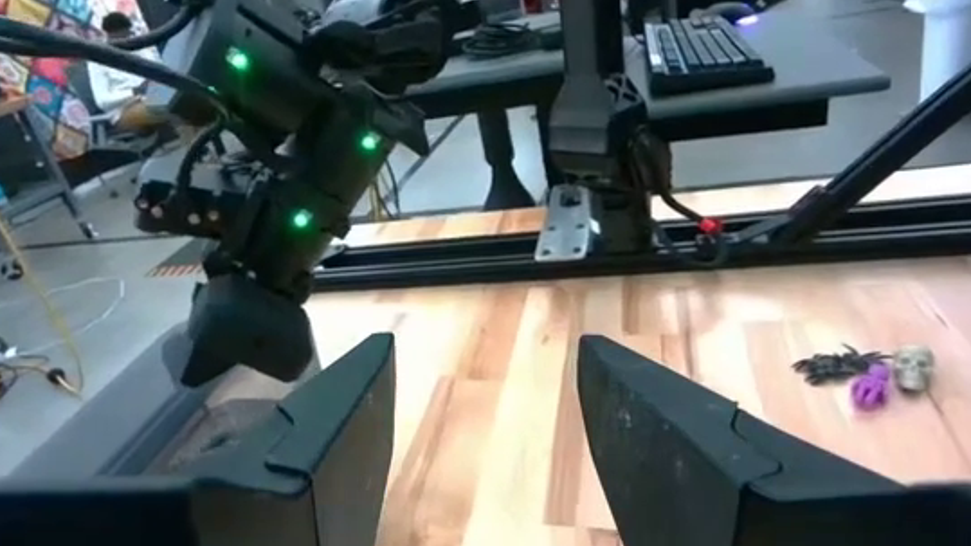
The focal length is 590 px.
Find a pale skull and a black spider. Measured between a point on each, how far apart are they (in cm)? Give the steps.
Pale skull: at (912, 357), depth: about 36.0 cm
Black spider: at (829, 368), depth: about 38.5 cm
Difference across the image: about 3.6 cm
Depth difference = 38.5 - 36.0 = 2.5 cm
Distance = sqrt(difference across the image^2 + depth difference^2) = sqrt(3.6^2 + 2.5^2) = 4.4 cm
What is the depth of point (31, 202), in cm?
381.7
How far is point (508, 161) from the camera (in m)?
2.719
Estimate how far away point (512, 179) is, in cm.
274.1
